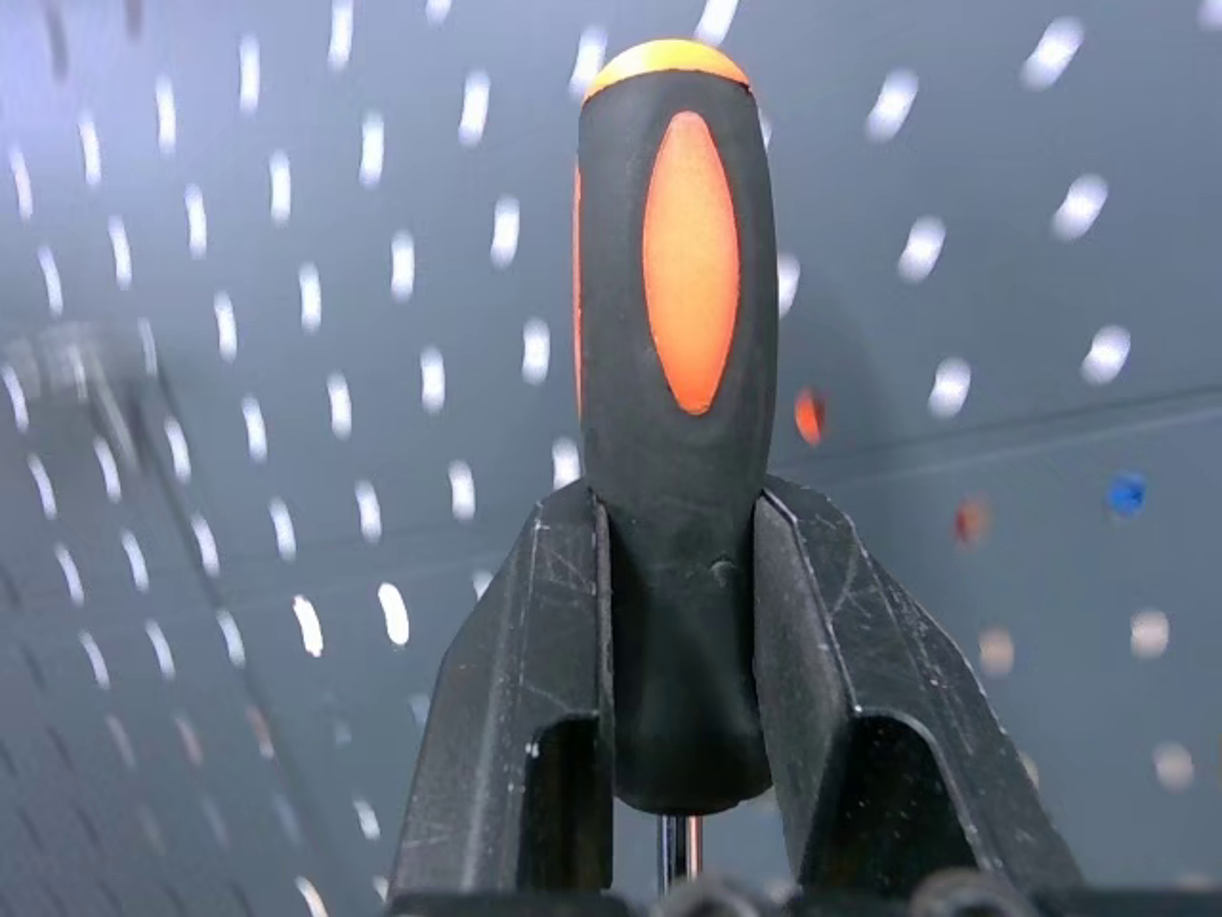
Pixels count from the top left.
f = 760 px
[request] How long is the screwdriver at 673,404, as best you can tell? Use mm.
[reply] 86
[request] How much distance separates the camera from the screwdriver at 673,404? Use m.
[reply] 0.080
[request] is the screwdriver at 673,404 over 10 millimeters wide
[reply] Yes
